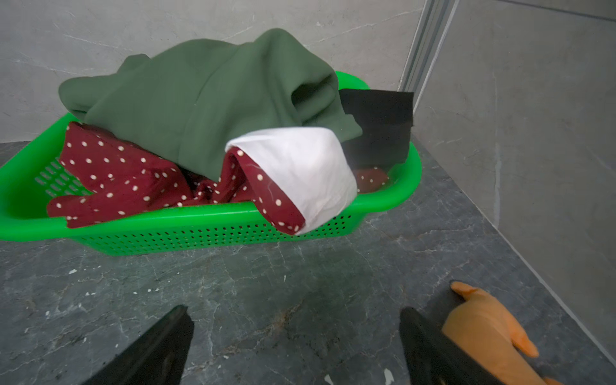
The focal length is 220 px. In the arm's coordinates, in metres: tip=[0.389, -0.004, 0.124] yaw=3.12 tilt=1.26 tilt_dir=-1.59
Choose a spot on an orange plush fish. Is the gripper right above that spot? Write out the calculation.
Orange plush fish: at (483, 329)
Going straight down, the gripper lands at: (297, 368)
Gap right in the image: about 0.136 m
Gap up in the image: about 0.016 m
Image right, in the arm's axes = (cos(yaw), sin(yaw)) = (cos(3.12), sin(3.12)) = (-1.000, 0.022)
Image up, in the arm's axes = (-sin(yaw), cos(yaw)) = (-0.022, -1.000)
Move = gap right * image right + gap up * image up = 0.136 * (-1.000, 0.022) + 0.016 * (-0.022, -1.000) = (-0.136, -0.013) m
Goal = tip + move = (0.389, -0.004) + (-0.136, -0.013) = (0.253, -0.017) m
Distance to move = sqrt((-0.136)^2 + (-0.013)^2) = 0.137 m
Lined up (within 0.02 m)? 0.137 >= 0.02, so no
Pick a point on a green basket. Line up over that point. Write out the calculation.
Green basket: at (167, 220)
Going straight down, the gripper lands at: (297, 368)
Gap right in the image: about -0.094 m
Gap up in the image: about 0.064 m
Image right, in the arm's axes = (cos(yaw), sin(yaw)) = (cos(3.12), sin(3.12)) = (-1.000, 0.022)
Image up, in the arm's axes = (-sin(yaw), cos(yaw)) = (-0.022, -1.000)
Move = gap right * image right + gap up * image up = -0.094 * (-1.000, 0.022) + 0.064 * (-0.022, -1.000) = (0.093, -0.066) m
Goal = tip + move = (0.389, -0.004) + (0.093, -0.066) = (0.482, -0.070) m
Distance to move = sqrt(0.093^2 + (-0.066)^2) = 0.114 m
Lined up before the move (within 0.02 m)? 0.114 >= 0.02, so no
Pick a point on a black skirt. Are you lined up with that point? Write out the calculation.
Black skirt: at (379, 122)
Going straight down, the gripper lands at: (297, 368)
Gap right in the image: about 0.077 m
Gap up in the image: about 0.160 m
Image right, in the arm's axes = (cos(yaw), sin(yaw)) = (cos(3.12), sin(3.12)) = (-1.000, 0.022)
Image up, in the arm's axes = (-sin(yaw), cos(yaw)) = (-0.022, -1.000)
Move = gap right * image right + gap up * image up = 0.077 * (-1.000, 0.022) + 0.160 * (-0.022, -1.000) = (-0.081, -0.158) m
Goal = tip + move = (0.389, -0.004) + (-0.081, -0.158) = (0.308, -0.162) m
Distance to move = sqrt((-0.081)^2 + (-0.158)^2) = 0.178 m
Lined up (within 0.02 m)? 0.178 >= 0.02, so no
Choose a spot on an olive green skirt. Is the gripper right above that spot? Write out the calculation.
Olive green skirt: at (206, 97)
Going straight down, the gripper lands at: (297, 368)
Gap right in the image: about -0.069 m
Gap up in the image: about 0.125 m
Image right, in the arm's axes = (cos(yaw), sin(yaw)) = (cos(3.12), sin(3.12)) = (-1.000, 0.022)
Image up, in the arm's axes = (-sin(yaw), cos(yaw)) = (-0.022, -1.000)
Move = gap right * image right + gap up * image up = -0.069 * (-1.000, 0.022) + 0.125 * (-0.022, -1.000) = (0.066, -0.127) m
Goal = tip + move = (0.389, -0.004) + (0.066, -0.127) = (0.455, -0.131) m
Distance to move = sqrt(0.066^2 + (-0.127)^2) = 0.143 m
Lined up (within 0.02 m)? 0.143 >= 0.02, so no
